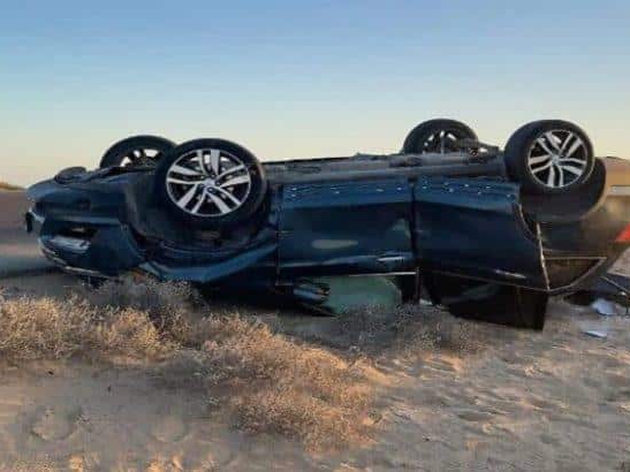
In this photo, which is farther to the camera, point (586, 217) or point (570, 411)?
point (586, 217)

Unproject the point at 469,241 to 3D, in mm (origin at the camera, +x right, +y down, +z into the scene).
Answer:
(1232, 41, 6003)

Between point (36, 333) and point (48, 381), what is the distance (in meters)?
0.33

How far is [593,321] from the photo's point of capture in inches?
286

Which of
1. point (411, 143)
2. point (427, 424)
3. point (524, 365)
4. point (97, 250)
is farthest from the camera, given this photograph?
point (411, 143)

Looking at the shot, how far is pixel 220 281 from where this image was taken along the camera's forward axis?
6.27 metres

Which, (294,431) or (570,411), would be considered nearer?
(294,431)

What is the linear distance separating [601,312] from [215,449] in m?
5.20

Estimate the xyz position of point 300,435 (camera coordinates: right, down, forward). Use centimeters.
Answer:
(-7, 99, 379)

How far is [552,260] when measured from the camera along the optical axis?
6.29 meters

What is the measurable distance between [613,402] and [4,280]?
597 cm

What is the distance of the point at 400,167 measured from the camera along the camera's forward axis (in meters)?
6.73

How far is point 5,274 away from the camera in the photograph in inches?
322

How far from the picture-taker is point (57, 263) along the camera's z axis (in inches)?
274

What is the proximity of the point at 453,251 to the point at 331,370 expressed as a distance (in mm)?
1908

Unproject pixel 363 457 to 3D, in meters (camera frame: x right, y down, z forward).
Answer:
(0.24, 1.10, 3.75)

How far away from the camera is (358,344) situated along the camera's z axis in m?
5.62

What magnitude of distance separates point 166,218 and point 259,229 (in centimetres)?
84

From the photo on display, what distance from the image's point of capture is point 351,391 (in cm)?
440

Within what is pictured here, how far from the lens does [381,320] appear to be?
19.2ft

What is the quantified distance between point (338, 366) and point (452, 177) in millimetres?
2458

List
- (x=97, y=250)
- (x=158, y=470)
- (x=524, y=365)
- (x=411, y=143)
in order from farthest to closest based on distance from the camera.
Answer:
1. (x=411, y=143)
2. (x=97, y=250)
3. (x=524, y=365)
4. (x=158, y=470)

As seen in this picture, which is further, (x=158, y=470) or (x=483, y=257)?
(x=483, y=257)
